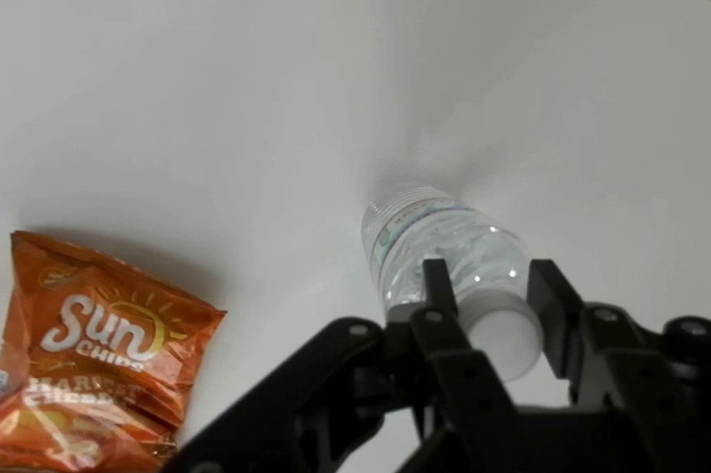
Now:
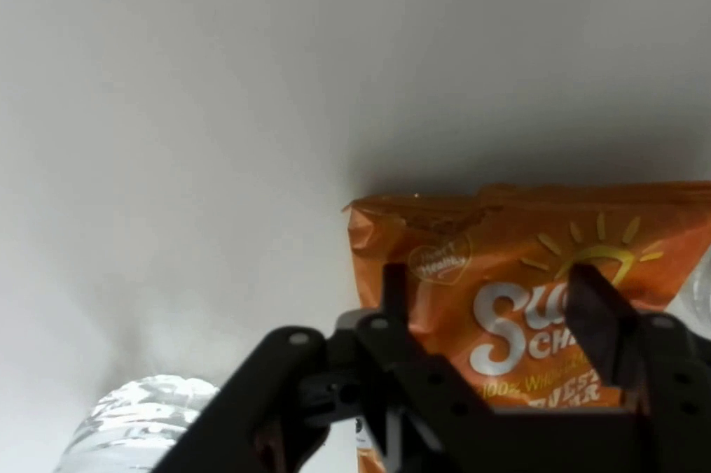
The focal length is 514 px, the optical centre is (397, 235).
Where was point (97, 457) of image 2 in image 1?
out of view
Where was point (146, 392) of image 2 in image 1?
out of view
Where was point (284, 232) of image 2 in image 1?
out of view
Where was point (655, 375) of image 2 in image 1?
on the gripper
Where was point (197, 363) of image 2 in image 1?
out of view
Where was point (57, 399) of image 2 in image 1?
out of view
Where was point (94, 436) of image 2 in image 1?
out of view
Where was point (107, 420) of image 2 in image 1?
out of view
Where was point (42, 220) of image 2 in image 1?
out of view
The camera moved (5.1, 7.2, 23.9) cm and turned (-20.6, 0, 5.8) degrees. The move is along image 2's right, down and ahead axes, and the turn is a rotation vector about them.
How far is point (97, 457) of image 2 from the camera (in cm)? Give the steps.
Match in image 1: out of view, so can't triangulate
Estimated depth ≈ 16.7 cm
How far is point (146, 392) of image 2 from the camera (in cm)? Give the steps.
Match in image 1: out of view, so can't triangulate
Estimated depth ≈ 19.8 cm
